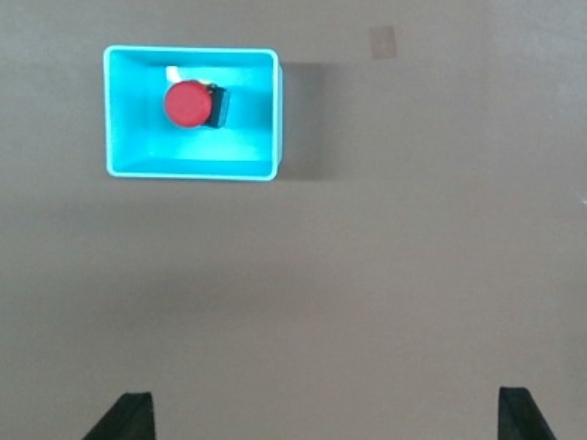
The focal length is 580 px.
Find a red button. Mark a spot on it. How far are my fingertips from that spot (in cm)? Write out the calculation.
Where the fingertips would meet: pixel (329, 403), depth ~ 16.4 cm
Red button: pixel (186, 98), depth ~ 46.9 cm
Forward = object depth - fingertip depth = 46.9 - 16.4 = 30.5 cm
Right of the fingertips ~ -13.5 cm
Down from the fingertips ~ -13.1 cm
Total distance = sqrt(forward**2 + right**2 + down**2) = sqrt(30.5**2 + (-13.5)**2 + (-13.1)**2) = 35.8 cm
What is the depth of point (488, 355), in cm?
57.8
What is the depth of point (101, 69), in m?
0.544
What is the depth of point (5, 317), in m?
0.575
